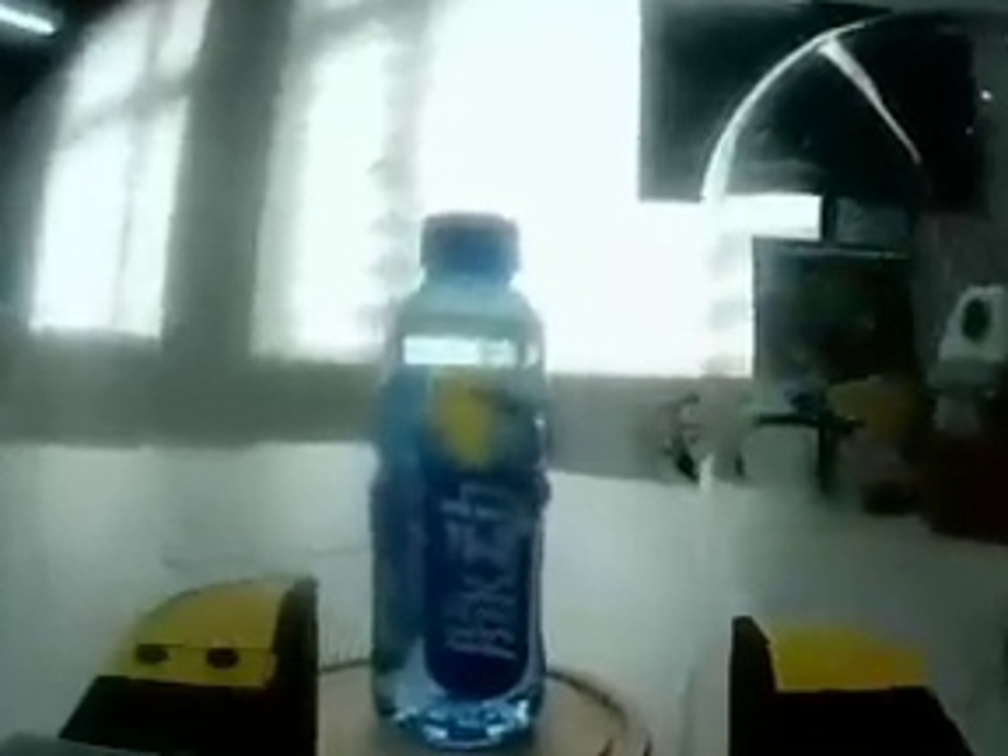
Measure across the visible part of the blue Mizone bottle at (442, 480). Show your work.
Physical span ≈ 6.2 cm
Opposite edges: (376, 480), (544, 482)
Span in pixels = sqrt((544 - 376)^2 + (482 - 480)^2) = 168 px
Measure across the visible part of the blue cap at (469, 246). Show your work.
Physical span ≈ 3.7 cm
Opposite edges: (421, 246), (516, 246)
Span in pixels = 516 - 421 = 95 px
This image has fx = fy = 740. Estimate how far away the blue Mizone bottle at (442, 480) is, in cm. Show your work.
Distance = focal length * physical span / span in pixels = 740 * 6.2 / 168 = 27.3 cm
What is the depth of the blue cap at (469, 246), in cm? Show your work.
Distance = focal length * physical span / span in pixels = 740 * 3.7 / 95 = 28.8 cm
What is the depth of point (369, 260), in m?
2.209
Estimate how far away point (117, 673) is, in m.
0.074
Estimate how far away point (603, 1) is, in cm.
188.4
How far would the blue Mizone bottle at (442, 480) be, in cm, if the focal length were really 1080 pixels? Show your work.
Distance = focal length * physical span / span in pixels = 1080 * 6.2 / 168 = 39.9 cm
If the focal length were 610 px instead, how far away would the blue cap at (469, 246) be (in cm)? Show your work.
Distance = focal length * physical span / span in pixels = 610 * 3.7 / 95 = 23.8 cm
